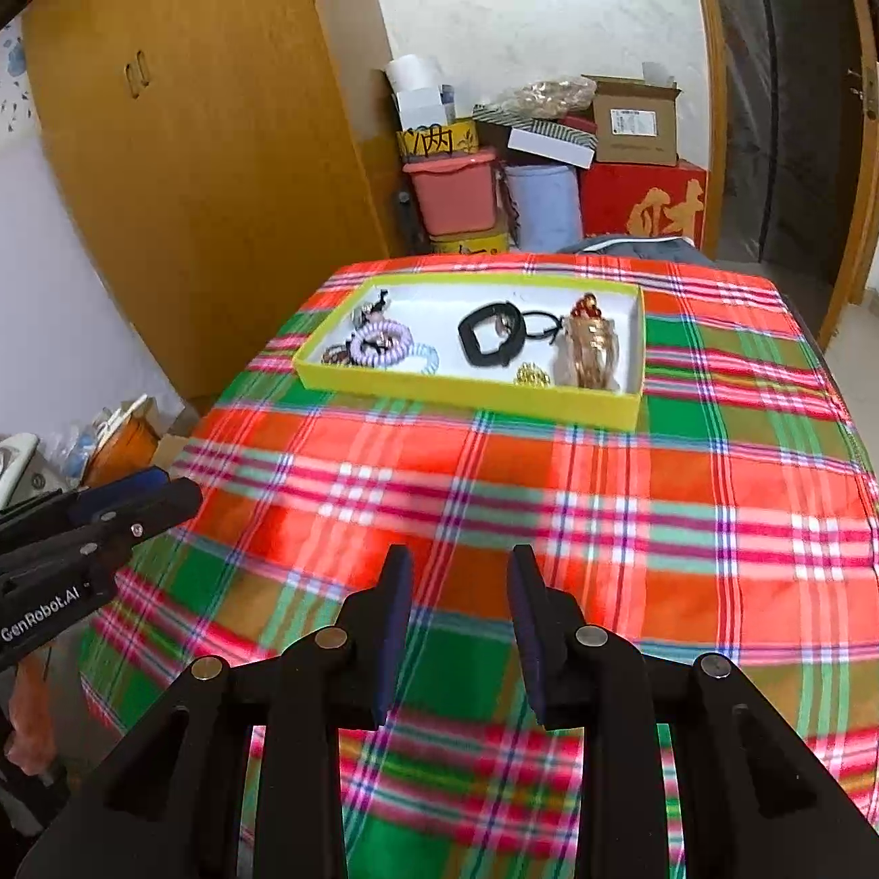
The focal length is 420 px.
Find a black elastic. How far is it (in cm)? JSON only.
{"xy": [510, 349], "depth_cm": 31.3}
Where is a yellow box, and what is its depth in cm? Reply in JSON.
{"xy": [612, 410], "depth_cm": 25.5}
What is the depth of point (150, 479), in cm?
16.7
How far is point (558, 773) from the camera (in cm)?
14.6
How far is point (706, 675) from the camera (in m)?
0.063
